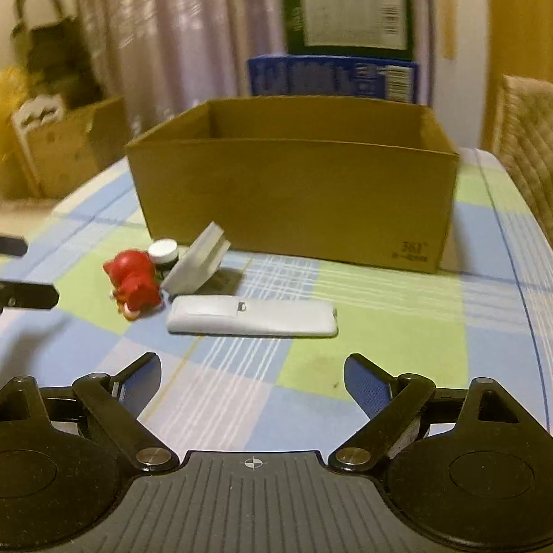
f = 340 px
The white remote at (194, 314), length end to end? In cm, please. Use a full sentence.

At its longest, the white remote at (194, 314) measures roughly 14.1 cm.

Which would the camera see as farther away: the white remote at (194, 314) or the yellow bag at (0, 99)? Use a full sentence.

Comparing the white remote at (194, 314) with the yellow bag at (0, 99), the object at greater depth is the yellow bag.

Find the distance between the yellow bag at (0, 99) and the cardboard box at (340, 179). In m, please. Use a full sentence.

The yellow bag at (0, 99) and the cardboard box at (340, 179) sit about 1.641 m from each other.

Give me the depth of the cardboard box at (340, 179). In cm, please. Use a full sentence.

The distance between the lens and the cardboard box at (340, 179) is 28.2 cm.

